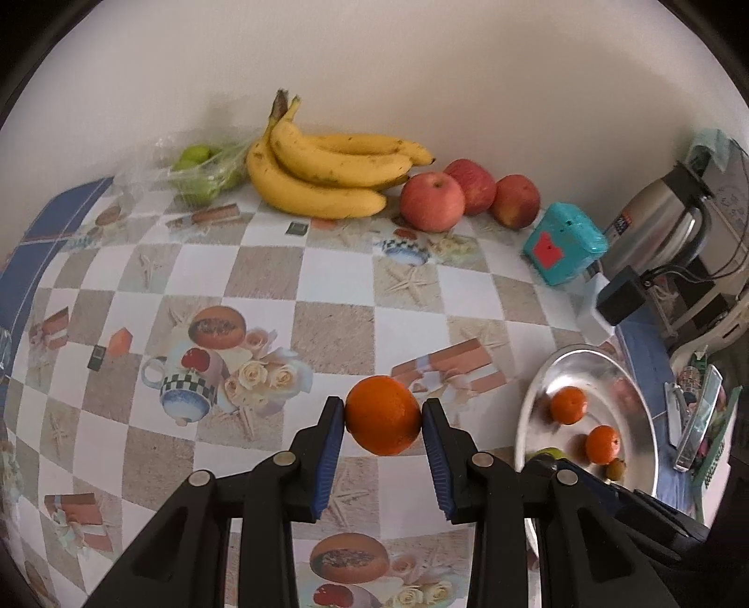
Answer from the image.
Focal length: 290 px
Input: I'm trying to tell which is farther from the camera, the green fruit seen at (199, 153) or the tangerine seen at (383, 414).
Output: The green fruit
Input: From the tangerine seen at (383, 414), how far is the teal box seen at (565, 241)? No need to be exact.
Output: Around 12 in
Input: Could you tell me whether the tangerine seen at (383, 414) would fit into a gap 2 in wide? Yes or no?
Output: Yes
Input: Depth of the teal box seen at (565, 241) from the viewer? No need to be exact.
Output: Around 11 in
